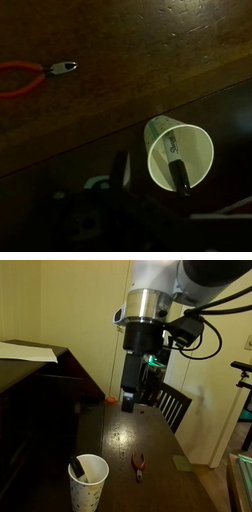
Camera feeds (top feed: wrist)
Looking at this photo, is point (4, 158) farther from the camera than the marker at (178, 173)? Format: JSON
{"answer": true}
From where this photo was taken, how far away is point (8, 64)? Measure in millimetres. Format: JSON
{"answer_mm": 370}
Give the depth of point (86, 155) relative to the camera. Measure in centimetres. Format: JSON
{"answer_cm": 42.1}
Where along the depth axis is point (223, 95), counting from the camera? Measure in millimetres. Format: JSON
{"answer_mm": 416}
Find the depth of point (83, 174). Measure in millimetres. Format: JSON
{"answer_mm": 429}
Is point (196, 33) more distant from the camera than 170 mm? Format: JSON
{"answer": true}
